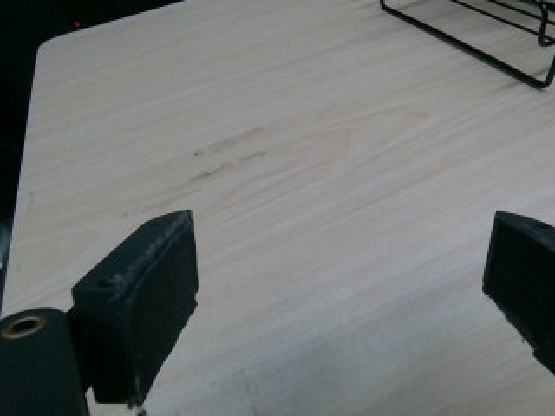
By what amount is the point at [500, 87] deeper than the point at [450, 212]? ~0.061 meters
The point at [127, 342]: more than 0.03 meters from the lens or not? yes
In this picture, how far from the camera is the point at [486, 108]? ~0.243 meters
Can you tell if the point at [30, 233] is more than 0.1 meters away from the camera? yes
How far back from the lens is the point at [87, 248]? ~0.230 meters
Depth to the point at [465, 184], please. ~0.204 meters
